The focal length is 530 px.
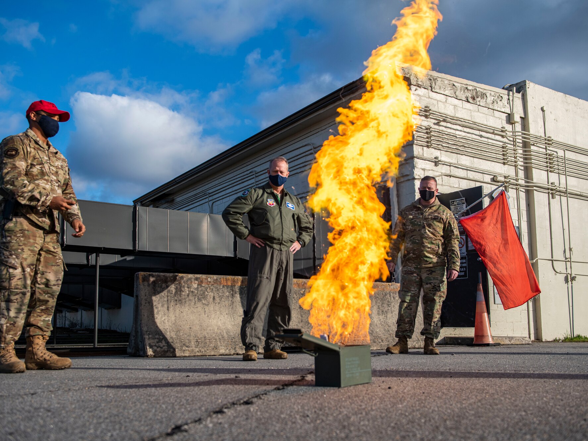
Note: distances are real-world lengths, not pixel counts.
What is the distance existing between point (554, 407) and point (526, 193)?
12009mm

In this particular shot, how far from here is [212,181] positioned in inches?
848

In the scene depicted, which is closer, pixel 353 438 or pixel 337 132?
pixel 353 438

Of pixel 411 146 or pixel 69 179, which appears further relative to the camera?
pixel 411 146

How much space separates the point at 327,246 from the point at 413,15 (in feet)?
25.7

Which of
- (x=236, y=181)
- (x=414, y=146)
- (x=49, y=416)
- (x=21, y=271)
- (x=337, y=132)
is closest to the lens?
(x=49, y=416)

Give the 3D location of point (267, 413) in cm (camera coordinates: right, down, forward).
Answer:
(-12, 89, 243)

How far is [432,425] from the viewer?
87.0 inches

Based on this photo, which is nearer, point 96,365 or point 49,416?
point 49,416

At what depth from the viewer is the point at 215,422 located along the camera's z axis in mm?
2232

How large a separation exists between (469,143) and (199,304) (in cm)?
880

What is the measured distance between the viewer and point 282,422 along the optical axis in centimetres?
224

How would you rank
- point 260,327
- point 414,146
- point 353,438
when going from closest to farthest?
point 353,438 < point 260,327 < point 414,146

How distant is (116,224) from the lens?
12302 millimetres

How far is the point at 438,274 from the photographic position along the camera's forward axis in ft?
22.1

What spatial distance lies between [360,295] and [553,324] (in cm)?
888

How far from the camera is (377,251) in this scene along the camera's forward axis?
698cm

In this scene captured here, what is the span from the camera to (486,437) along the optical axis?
2.00 m

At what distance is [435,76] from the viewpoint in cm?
1286

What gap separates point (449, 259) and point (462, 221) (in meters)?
4.29

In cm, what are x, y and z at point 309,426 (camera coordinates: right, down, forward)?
(6, 86, 218)

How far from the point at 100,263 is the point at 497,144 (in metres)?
11.6

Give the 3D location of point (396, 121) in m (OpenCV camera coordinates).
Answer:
(1.42, -1.37, 7.25)
